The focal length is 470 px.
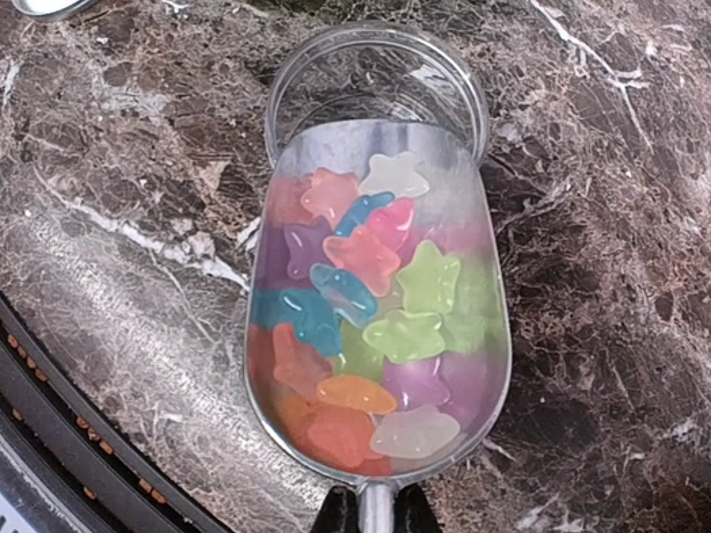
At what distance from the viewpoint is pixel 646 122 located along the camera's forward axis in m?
0.236

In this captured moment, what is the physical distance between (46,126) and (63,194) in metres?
0.044

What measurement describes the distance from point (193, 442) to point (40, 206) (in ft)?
0.477

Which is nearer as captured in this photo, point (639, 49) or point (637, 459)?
point (637, 459)

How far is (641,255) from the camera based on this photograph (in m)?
0.227

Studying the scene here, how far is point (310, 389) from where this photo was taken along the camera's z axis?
9.5 centimetres

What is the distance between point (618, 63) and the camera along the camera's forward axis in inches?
9.41

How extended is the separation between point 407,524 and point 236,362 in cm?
14.9

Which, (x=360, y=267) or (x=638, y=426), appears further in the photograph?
(x=638, y=426)

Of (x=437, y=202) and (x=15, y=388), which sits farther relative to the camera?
(x=15, y=388)

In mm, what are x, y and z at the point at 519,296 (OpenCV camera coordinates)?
(81, 15, 219)

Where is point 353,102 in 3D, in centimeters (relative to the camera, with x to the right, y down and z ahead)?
(-0.1, -7.8, 21.2)

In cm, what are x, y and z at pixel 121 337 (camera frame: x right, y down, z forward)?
(-11.3, 3.4, 20.3)

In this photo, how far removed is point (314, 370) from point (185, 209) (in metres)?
0.145

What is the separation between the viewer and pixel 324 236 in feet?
0.368

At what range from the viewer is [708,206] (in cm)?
23.5

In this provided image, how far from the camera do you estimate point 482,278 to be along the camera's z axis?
108 mm

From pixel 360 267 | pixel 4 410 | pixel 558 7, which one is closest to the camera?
pixel 360 267

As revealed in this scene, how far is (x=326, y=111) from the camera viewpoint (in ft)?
0.694

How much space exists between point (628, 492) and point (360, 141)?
24.3 centimetres

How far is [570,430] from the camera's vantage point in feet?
0.705

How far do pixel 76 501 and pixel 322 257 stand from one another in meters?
0.202

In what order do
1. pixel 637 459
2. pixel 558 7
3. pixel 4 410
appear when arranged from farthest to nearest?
pixel 558 7 → pixel 637 459 → pixel 4 410
